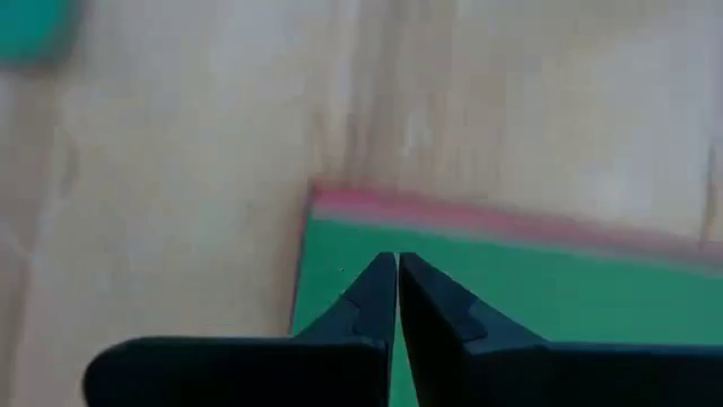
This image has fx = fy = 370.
From where the picture was taken, the spot at pixel (94,257) is about 4.6 inches away.
From the lens, the spot at pixel (267,40) is about 5.0 inches away.
The direct distance between the spot at pixel (392,136) and the spot at pixel (498,80) works out to 1.9 inches.
The spot at pixel (285,319) appears at a camera distance of 5.1 inches.
The photo places the spot at pixel (498,80) at a depth of 5.6 inches.
Straight-line distance, the spot at pixel (267,40) to the spot at pixel (94,257): 3.6 inches.
